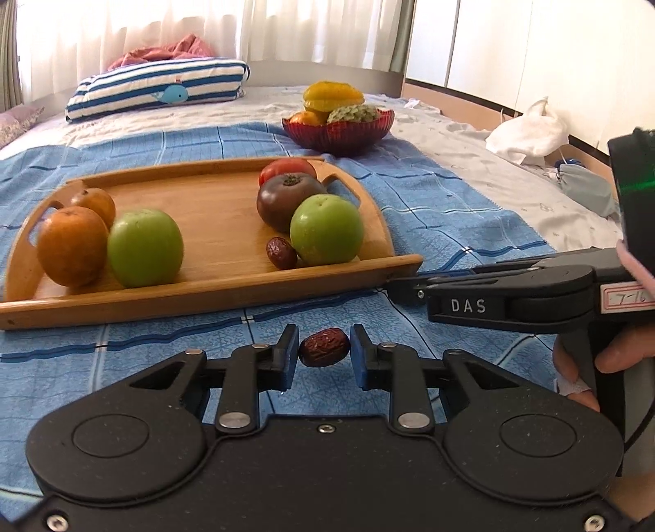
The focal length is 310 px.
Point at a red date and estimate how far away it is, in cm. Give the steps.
Position in the image: (324, 353)
Opposite edges: (316, 333), (332, 365)
Apparent size = √((332 - 316)² + (365 - 333)²) = 36 px
Actual size ≈ 1.7 cm
Depth = focal length × actual size / apparent size = 310 × 1.7 / 36 = 14.6 cm
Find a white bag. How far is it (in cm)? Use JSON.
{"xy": [528, 135], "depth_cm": 71.1}
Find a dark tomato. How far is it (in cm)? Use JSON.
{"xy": [286, 201], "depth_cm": 26.3}
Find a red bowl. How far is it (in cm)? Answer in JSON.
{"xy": [338, 133], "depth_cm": 49.0}
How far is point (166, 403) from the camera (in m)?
0.061
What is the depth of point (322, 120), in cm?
53.5
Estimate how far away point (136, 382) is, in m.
0.070
